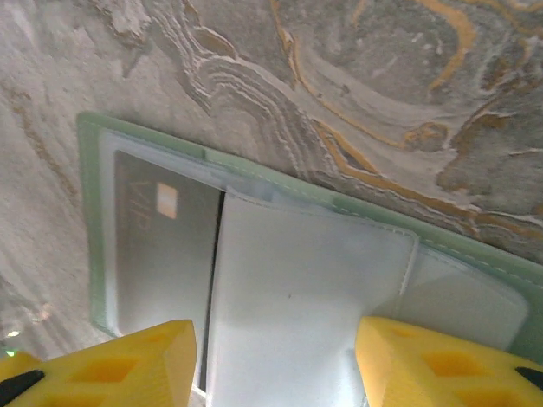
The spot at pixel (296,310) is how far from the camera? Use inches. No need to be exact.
The depth is 4 in.
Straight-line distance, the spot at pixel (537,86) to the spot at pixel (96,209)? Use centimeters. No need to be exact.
approx 16 cm
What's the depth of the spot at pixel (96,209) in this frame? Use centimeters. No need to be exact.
I'd estimate 15 cm.
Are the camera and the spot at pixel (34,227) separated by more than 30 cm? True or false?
false
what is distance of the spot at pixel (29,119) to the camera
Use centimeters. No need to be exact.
Looks like 16 cm.
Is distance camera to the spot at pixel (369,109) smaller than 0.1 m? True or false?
true
